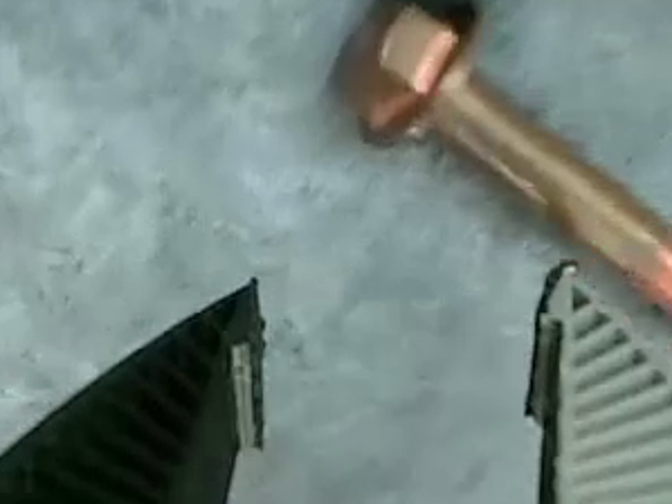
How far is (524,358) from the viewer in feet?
0.493

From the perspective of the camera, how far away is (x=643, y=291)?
134mm

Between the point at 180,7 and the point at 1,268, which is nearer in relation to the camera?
the point at 180,7

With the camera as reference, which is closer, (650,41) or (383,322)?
(650,41)

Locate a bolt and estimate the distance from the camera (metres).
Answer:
(556,194), 0.126 metres

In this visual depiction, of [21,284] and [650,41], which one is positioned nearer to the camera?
[650,41]

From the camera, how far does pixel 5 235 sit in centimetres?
14.6

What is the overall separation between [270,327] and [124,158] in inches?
1.32

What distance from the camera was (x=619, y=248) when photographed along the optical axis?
129mm

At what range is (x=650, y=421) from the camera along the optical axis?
107mm

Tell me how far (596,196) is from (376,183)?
0.029 meters

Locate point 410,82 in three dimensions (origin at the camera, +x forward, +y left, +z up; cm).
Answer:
(11.5, -0.9, 1.9)

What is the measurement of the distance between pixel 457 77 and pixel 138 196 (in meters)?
0.050

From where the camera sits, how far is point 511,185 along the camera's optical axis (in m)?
0.126

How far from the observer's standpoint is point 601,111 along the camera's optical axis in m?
0.129

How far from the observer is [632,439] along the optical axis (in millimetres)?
104

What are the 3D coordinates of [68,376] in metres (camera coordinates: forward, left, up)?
(0.159, 0.042, -0.019)
